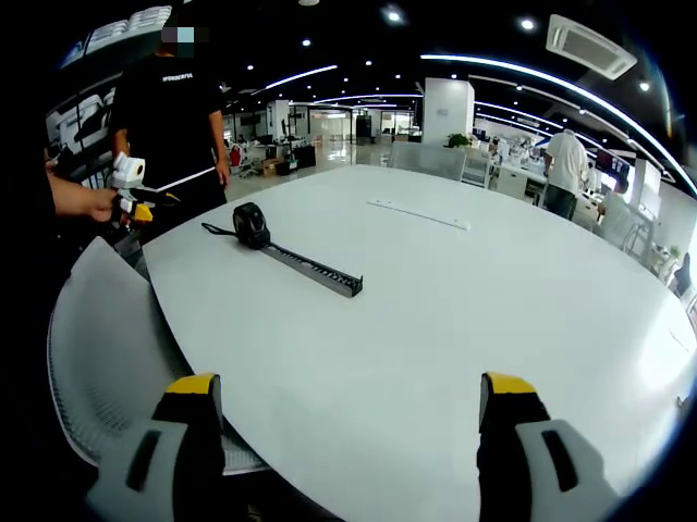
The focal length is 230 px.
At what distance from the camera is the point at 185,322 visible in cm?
27.0

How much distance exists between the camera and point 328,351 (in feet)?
0.815

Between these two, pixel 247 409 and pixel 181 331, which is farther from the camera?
pixel 181 331

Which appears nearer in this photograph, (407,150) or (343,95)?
(407,150)

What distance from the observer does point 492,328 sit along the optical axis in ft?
0.873

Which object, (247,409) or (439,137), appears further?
(439,137)

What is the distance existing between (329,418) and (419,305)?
0.638 feet

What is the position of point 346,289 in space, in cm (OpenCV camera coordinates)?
(-0.8, 2.9, 32.2)

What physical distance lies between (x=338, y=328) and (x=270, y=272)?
17.0 cm

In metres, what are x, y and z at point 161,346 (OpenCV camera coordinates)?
(-0.276, 0.112, 0.232)

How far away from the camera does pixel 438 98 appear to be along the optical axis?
3.684 m

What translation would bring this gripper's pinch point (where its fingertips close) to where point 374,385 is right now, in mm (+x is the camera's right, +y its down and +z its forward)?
(18, 58, 88)

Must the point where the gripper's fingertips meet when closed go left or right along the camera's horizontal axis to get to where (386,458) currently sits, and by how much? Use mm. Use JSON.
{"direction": "right", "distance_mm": 25}

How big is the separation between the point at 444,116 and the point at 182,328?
5.369 meters

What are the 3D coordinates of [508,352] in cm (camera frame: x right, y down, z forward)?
(19.8, 10.7, 23.0)

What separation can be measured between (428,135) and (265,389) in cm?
533.6

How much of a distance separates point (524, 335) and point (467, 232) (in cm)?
32.6

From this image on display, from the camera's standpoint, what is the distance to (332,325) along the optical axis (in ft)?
0.923

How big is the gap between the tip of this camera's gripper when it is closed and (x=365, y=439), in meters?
0.100

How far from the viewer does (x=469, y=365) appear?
22.4 centimetres

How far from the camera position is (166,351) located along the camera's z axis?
22.6 cm

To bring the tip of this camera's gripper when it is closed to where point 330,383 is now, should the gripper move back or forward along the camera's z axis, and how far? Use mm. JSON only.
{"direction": "forward", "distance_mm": 90}

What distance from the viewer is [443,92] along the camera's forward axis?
3.556 metres

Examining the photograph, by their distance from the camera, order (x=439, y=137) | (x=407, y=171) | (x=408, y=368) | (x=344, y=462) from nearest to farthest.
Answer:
(x=344, y=462), (x=408, y=368), (x=407, y=171), (x=439, y=137)

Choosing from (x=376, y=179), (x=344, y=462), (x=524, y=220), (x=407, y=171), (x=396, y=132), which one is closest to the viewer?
(x=344, y=462)

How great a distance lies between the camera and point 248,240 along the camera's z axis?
0.432m

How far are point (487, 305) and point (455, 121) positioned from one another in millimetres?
5089
